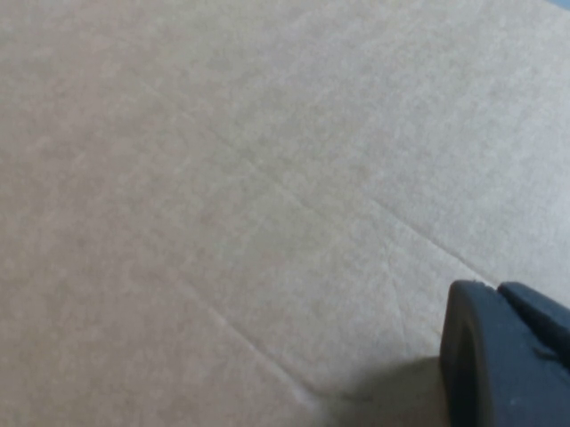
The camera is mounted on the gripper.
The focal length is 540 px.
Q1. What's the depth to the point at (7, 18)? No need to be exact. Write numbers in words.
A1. twenty-one centimetres

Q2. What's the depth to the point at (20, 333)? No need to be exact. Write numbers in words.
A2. thirteen centimetres

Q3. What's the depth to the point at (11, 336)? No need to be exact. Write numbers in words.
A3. thirteen centimetres

